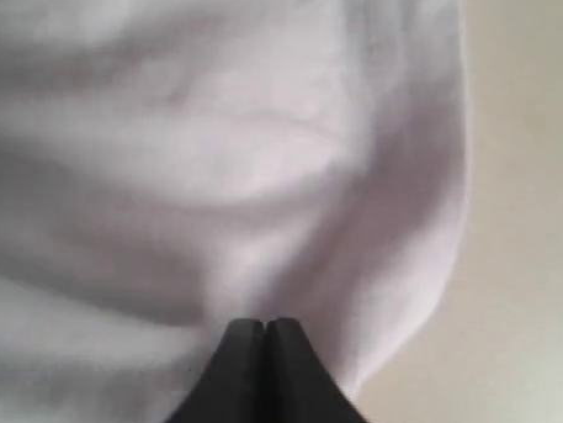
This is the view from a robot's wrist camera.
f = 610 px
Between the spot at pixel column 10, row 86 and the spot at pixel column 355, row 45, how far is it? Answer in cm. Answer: Approximately 7.6 cm.
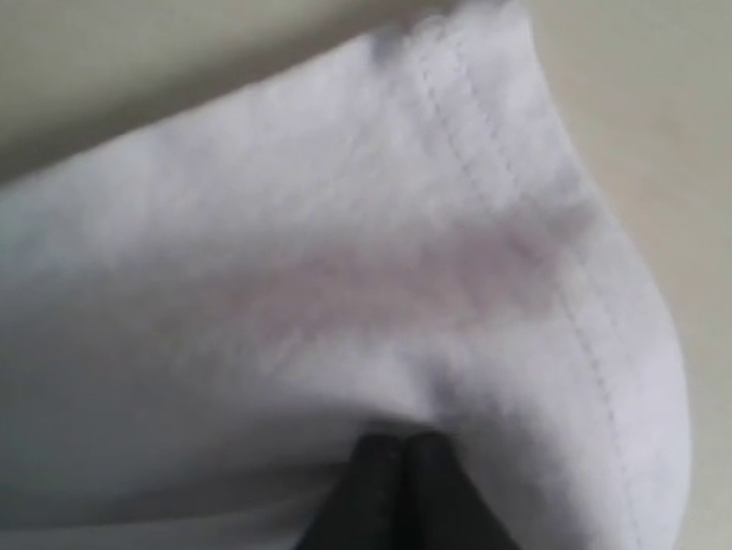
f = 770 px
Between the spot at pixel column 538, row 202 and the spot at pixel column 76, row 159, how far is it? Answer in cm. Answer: Approximately 7.0 cm.
